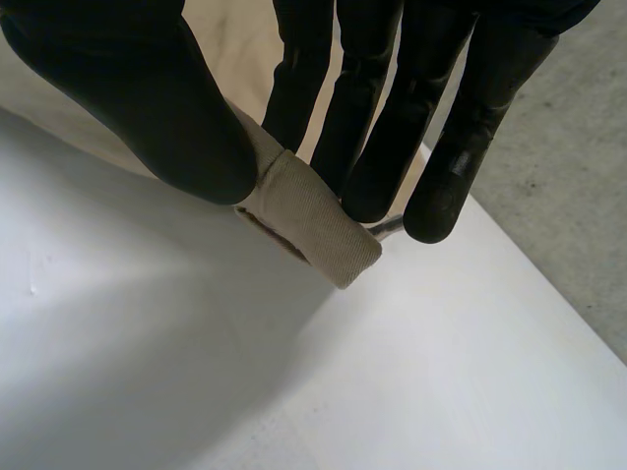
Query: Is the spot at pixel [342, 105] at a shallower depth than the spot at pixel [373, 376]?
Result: Yes
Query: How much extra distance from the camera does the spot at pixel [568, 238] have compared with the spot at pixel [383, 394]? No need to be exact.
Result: 33 cm
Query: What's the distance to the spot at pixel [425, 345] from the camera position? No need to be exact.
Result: 29 cm
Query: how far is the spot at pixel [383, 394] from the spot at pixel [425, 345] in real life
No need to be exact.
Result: 7 cm
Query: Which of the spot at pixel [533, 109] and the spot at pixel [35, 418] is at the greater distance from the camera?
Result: The spot at pixel [533, 109]
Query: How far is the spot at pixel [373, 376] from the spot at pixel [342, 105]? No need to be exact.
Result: 17 cm
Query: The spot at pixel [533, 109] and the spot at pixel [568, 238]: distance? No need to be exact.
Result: 20 cm
